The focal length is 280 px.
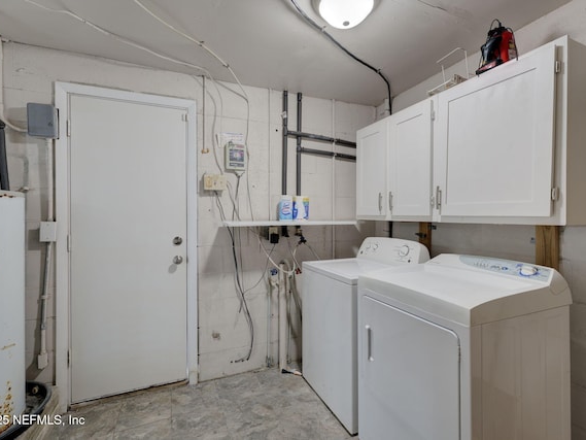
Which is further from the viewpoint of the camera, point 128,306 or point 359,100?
point 359,100

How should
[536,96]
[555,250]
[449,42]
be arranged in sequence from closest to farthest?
[536,96]
[555,250]
[449,42]

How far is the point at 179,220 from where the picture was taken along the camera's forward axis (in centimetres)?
223

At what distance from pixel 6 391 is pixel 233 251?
4.80ft

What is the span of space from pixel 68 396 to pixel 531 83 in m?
3.22

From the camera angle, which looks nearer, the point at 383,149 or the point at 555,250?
the point at 555,250

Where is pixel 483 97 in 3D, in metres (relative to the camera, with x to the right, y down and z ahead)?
(0.97, -0.62, 1.41)

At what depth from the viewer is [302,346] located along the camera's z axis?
2.50 metres

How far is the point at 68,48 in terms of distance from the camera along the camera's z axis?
1.94 m

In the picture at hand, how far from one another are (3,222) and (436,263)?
242cm

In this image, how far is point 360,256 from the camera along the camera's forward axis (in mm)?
2452

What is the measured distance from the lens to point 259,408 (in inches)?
78.3

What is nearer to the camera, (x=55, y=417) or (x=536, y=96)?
(x=536, y=96)

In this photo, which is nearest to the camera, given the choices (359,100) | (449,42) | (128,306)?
(449,42)

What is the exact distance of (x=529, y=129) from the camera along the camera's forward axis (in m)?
1.23

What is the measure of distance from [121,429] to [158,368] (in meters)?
0.43

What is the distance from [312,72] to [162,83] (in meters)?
1.15

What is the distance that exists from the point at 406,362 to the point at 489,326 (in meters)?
0.40

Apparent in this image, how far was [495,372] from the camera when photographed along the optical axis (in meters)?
1.05

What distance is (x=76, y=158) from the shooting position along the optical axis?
1985 millimetres

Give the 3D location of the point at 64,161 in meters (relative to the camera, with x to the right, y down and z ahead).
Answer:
(-1.53, -0.39, 1.95)

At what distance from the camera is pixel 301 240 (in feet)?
8.45

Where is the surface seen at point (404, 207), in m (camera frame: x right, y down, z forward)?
(0.79, -0.09, 1.97)
